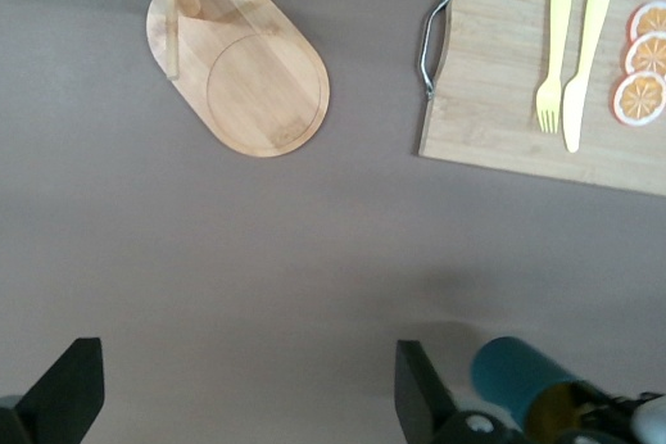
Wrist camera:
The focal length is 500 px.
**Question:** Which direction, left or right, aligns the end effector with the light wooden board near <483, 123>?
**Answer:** right

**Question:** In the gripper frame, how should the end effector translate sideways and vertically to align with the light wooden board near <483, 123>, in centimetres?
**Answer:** 22.6 centimetres right, 9.0 centimetres up

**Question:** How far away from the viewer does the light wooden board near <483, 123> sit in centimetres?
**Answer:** 52.9 centimetres

